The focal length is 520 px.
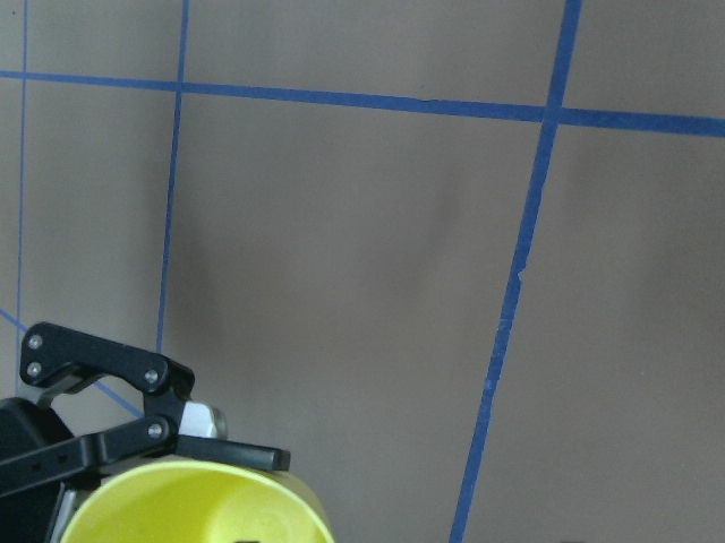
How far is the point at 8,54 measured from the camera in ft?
2.684

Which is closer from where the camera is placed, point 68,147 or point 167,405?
point 167,405

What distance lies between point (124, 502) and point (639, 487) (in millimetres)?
290

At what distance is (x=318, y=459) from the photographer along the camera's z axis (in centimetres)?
48.0

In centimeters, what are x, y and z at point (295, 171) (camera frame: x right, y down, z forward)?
(-6.1, -8.9, 47.0)

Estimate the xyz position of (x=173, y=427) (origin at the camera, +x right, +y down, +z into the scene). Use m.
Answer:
(-0.069, 0.058, 0.191)

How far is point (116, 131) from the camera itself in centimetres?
64.5

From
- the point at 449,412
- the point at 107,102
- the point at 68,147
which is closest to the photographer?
the point at 449,412

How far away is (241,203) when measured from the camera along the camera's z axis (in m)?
0.517

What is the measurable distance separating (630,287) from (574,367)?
0.201 ft

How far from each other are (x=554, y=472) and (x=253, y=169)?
36.4cm

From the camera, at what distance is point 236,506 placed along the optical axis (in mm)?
220

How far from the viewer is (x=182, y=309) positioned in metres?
0.591

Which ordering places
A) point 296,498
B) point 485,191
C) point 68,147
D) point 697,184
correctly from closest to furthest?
point 296,498 < point 697,184 < point 485,191 < point 68,147

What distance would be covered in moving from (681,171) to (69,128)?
28.82 inches

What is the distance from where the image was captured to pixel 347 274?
0.442 meters

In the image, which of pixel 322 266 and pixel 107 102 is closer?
pixel 322 266

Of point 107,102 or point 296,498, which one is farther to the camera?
point 107,102

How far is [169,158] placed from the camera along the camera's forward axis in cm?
58.3

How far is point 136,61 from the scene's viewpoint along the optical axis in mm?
607

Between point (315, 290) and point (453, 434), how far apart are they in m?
0.170

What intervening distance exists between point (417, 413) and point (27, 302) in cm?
73.5

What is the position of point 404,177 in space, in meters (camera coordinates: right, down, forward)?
(0.032, -0.071, 0.401)
